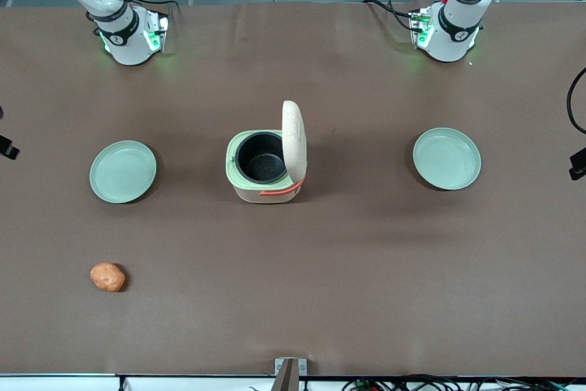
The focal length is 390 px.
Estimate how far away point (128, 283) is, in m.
1.042
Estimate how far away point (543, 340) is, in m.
0.970
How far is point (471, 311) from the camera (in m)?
1.002
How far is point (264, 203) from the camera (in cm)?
111.0
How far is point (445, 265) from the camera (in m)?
1.042
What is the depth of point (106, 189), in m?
1.135
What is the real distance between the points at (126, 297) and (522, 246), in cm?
108.5
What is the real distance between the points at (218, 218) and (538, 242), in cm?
89.2
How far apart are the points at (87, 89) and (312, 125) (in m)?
0.744
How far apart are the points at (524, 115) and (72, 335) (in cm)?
144.6
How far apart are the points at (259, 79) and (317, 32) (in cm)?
27.2
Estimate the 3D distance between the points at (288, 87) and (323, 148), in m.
0.238
